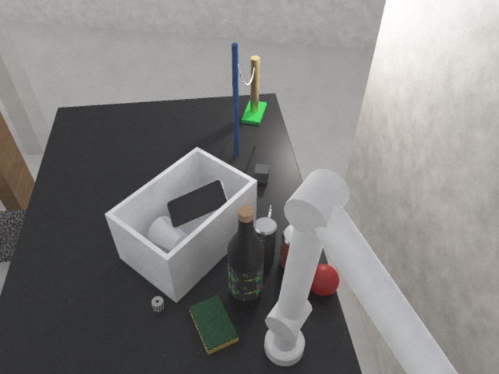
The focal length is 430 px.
The spot at pixel (185, 229) nearer to the lens than the can at (267, 237)? Return JSON.
=> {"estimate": false}
I need to know: is the bottle at (245, 262) over 100 cm from the camera? Return JSON.
=> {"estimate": false}
For this image, determine the depth of the cube at (262, 173). [cm] Return JSON.
=> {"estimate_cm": 125}
